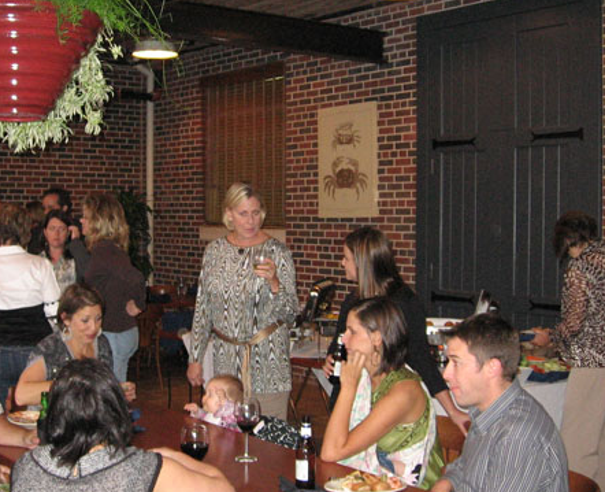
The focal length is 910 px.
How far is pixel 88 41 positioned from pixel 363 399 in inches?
74.0

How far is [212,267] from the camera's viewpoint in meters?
4.53

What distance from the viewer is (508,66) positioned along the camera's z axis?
7316 mm

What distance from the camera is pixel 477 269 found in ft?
25.0

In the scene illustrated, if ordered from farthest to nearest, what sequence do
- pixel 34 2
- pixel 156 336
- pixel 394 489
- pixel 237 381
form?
pixel 156 336 > pixel 237 381 > pixel 394 489 > pixel 34 2

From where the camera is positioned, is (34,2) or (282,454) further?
(282,454)

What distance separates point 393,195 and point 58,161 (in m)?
4.95

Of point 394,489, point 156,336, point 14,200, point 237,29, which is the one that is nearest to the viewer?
point 394,489

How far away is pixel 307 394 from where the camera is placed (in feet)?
28.9

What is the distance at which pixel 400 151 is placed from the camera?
823 centimetres

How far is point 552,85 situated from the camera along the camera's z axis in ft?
23.0

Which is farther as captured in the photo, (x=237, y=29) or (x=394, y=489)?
(x=237, y=29)

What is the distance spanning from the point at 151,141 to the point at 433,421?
889 cm

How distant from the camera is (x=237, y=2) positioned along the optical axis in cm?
821

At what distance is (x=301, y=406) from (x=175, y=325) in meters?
1.51

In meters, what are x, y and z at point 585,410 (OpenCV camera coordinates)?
(1.57, 0.91, 5.12)

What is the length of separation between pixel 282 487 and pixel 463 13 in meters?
5.67

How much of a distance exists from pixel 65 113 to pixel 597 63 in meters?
5.26

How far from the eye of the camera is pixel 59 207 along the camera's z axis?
7.10 m

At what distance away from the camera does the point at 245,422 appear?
10.7 feet

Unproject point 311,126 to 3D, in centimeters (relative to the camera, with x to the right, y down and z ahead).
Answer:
(9, -121, 924)

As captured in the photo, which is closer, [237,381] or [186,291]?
[237,381]

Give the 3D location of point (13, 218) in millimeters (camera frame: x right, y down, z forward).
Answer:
(-1645, -155, 5117)
